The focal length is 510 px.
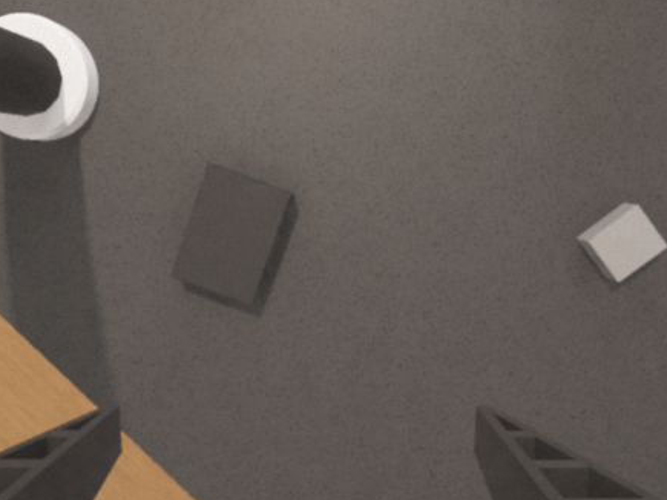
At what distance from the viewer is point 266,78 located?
1.278 feet

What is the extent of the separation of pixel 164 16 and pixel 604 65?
0.336 metres

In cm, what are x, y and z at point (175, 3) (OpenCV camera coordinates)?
(-11.9, -18.6, 38.2)

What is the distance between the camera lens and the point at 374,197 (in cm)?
40.3

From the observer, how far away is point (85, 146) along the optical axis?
40.2cm

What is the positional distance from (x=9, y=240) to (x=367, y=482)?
35.8 cm

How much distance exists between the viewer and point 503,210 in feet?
1.319

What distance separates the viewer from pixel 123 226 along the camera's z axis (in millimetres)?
411

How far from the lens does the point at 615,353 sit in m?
0.419

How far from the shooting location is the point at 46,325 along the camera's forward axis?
1.401ft

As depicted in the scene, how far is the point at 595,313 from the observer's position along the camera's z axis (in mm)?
414

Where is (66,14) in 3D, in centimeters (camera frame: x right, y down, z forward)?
(-20.2, -17.9, 38.5)
